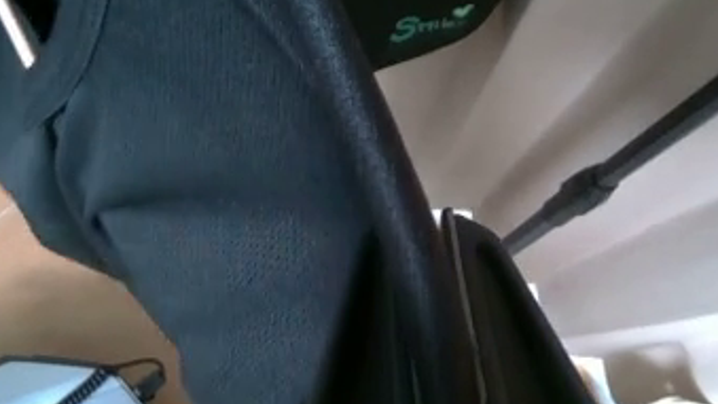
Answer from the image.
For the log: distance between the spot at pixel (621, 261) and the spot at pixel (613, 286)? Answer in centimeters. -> ~5.3 centimeters
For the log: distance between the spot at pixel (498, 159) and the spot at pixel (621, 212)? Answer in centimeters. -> ~21.1 centimeters
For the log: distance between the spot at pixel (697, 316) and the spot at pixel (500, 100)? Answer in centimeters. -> ~39.4 centimeters
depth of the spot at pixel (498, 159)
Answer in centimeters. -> ~108.1 centimeters
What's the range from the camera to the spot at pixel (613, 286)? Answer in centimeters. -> ~106.0 centimeters
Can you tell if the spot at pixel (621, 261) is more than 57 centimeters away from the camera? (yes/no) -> yes
